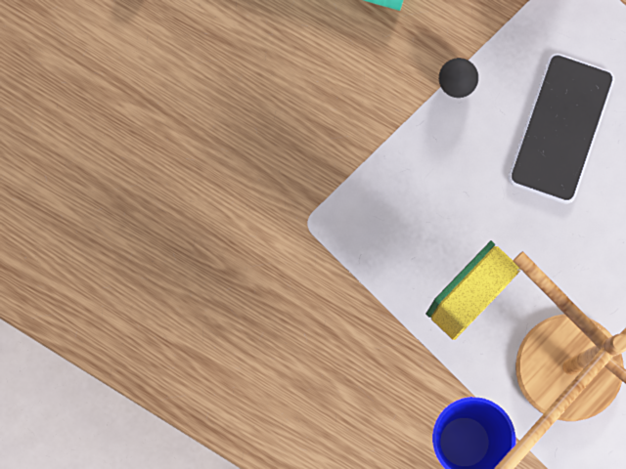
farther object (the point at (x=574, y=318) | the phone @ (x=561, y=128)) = the phone @ (x=561, y=128)
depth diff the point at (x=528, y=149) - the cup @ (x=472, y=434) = 0.2 m
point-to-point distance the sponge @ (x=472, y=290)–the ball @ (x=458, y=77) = 0.3 m
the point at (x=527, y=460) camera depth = 1.4 m
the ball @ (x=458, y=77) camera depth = 1.5 m
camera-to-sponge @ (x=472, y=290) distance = 1.3 m
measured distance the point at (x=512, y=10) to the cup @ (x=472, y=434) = 0.5 m
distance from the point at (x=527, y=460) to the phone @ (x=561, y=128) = 0.3 m
